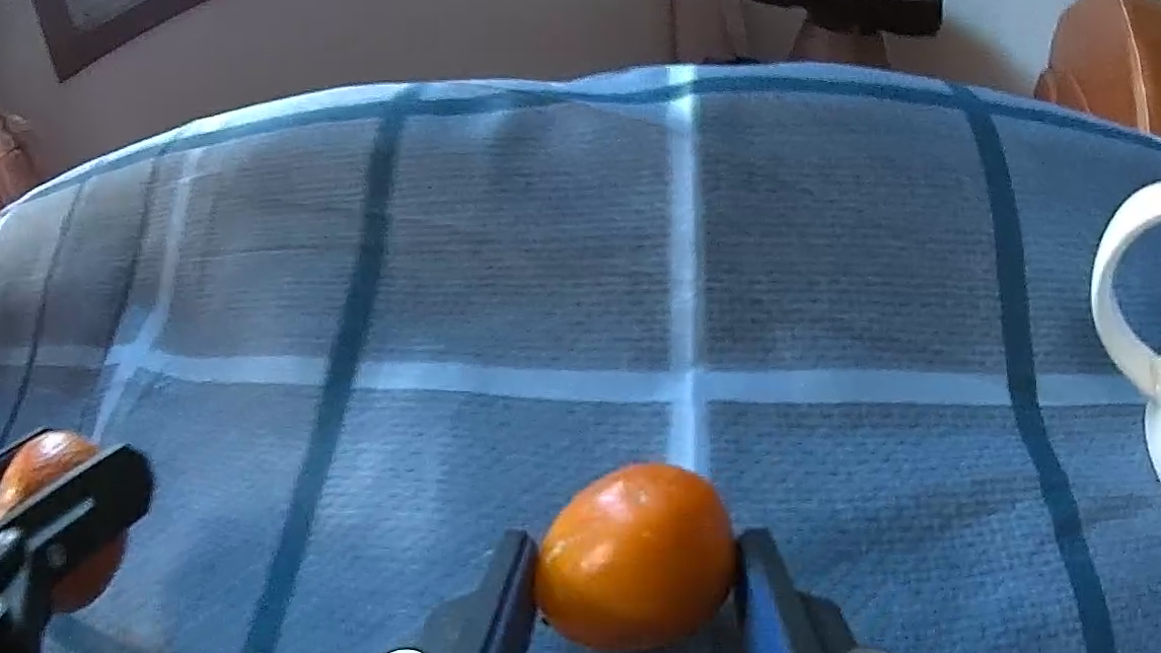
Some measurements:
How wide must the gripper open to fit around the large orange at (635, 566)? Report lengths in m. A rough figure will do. about 0.03 m
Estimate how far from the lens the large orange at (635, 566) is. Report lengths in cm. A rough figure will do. about 10 cm
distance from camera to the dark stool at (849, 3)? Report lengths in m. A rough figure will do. about 1.41 m
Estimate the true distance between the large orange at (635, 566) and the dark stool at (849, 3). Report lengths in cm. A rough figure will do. about 182 cm
